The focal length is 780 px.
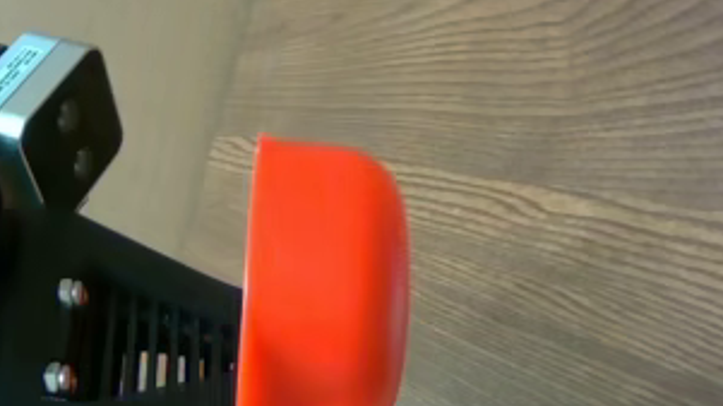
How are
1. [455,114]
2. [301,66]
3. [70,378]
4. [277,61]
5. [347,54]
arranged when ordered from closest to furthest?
[70,378] → [455,114] → [347,54] → [301,66] → [277,61]

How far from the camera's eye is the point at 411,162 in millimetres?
553

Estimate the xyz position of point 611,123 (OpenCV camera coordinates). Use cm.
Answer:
(12.7, -4.0, 42.3)

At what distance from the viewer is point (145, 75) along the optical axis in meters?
0.80

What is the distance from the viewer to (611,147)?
1.372 ft

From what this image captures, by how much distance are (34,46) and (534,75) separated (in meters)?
0.33

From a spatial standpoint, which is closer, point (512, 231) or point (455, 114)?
point (512, 231)

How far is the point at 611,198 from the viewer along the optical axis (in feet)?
1.34

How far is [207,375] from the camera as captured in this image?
17.8 centimetres

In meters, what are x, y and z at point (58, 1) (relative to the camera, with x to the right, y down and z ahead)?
(-0.296, -0.197, 0.745)

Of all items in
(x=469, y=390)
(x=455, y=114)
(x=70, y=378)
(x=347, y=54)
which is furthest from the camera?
(x=347, y=54)

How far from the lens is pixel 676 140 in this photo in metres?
0.39

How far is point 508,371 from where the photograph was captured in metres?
0.43

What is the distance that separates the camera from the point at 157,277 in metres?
0.17

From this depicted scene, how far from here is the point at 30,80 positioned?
0.20m

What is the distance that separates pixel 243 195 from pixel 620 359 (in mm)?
448

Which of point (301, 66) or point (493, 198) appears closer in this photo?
point (493, 198)

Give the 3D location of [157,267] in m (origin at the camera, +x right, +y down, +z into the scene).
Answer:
(-0.047, 0.015, 0.176)

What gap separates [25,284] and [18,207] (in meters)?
0.02

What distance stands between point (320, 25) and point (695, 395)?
474 mm

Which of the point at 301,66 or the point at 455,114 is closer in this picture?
the point at 455,114

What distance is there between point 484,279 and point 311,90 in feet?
0.98
